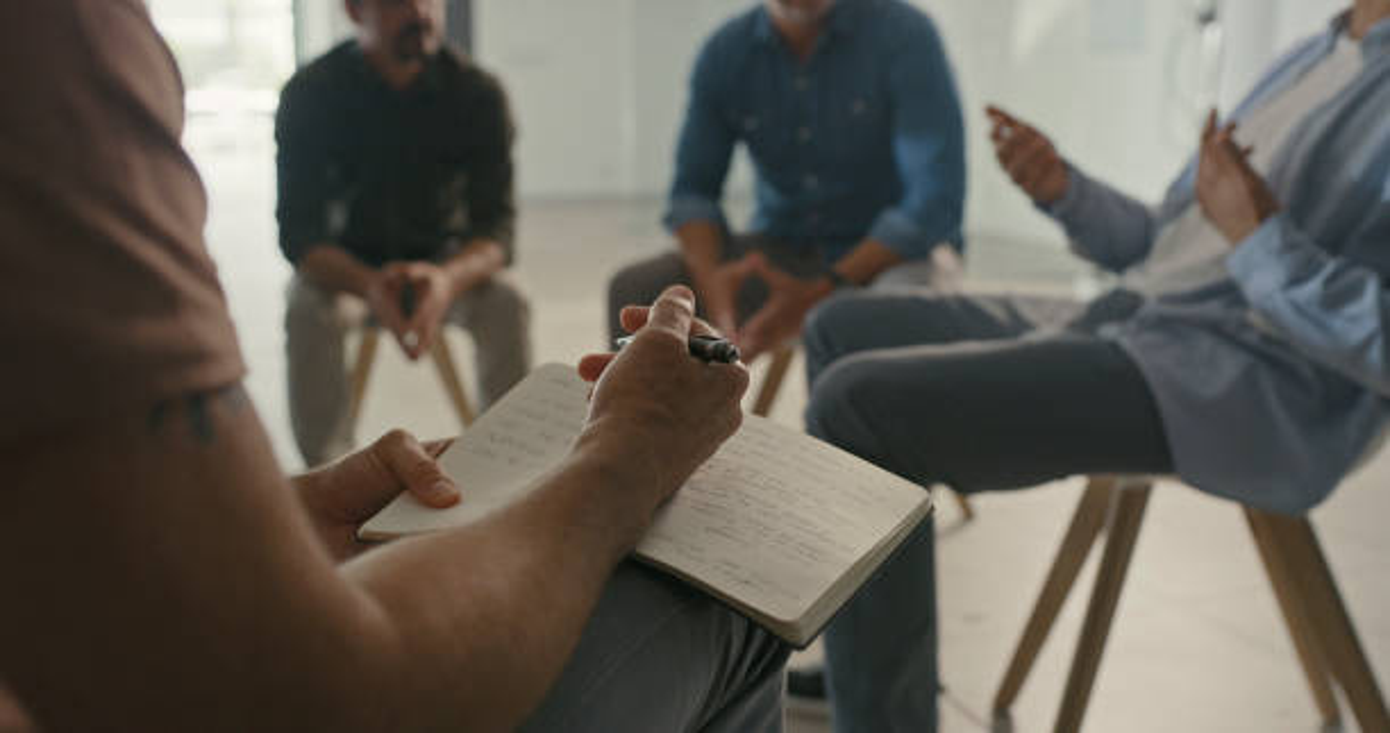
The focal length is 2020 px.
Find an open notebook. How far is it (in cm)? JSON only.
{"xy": [716, 523], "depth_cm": 114.2}
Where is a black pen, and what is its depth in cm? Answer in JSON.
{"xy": [702, 348], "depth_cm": 112.7}
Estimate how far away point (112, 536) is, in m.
0.89
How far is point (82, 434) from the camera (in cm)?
88.6
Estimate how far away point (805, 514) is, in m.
1.17
